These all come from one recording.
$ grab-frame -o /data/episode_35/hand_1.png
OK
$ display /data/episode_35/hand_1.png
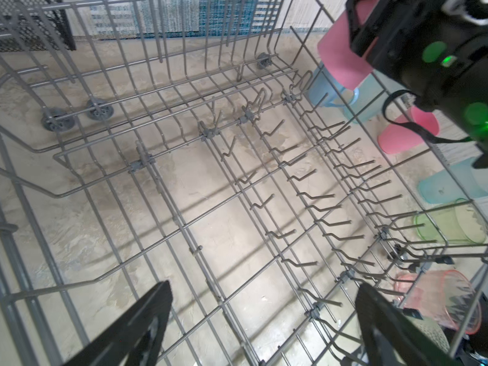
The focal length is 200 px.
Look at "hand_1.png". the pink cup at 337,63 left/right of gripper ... Right.
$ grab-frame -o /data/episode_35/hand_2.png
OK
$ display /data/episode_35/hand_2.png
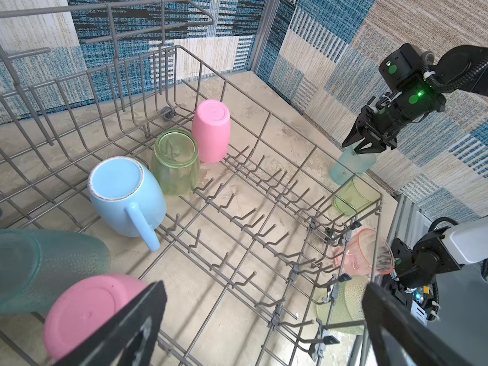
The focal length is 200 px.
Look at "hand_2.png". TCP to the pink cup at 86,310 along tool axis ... 4.9 cm.
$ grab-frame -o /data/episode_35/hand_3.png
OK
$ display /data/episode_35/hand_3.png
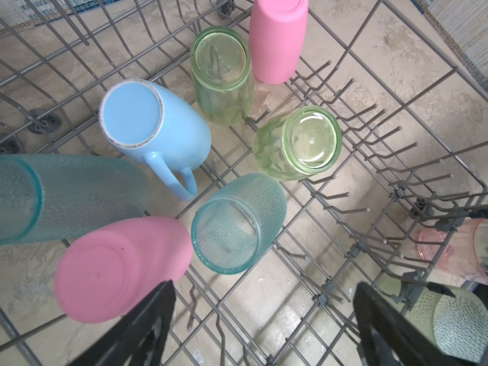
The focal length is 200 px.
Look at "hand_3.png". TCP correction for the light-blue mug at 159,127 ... 8.6 cm to the left, then 4.4 cm up.
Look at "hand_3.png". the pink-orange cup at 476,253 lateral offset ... 26.8 cm to the right.
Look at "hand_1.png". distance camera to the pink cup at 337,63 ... 25.7 cm.
